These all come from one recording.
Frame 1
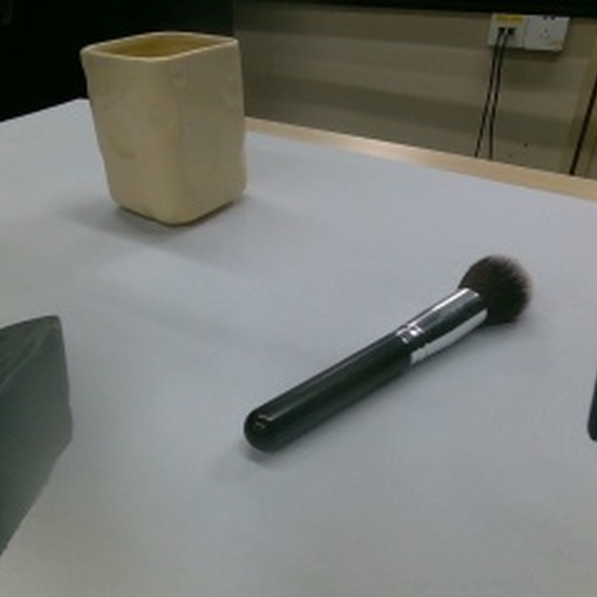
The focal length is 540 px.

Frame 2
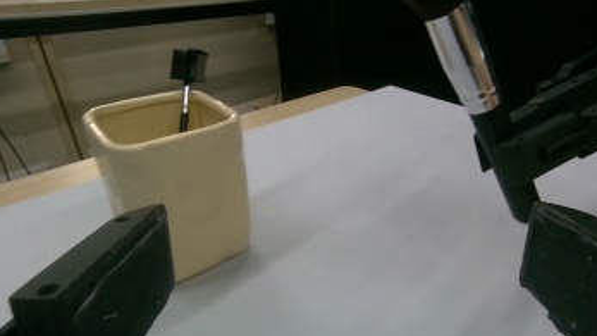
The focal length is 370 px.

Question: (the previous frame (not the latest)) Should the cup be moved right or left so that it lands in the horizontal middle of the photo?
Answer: Right.

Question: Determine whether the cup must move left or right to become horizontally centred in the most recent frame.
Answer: Right.

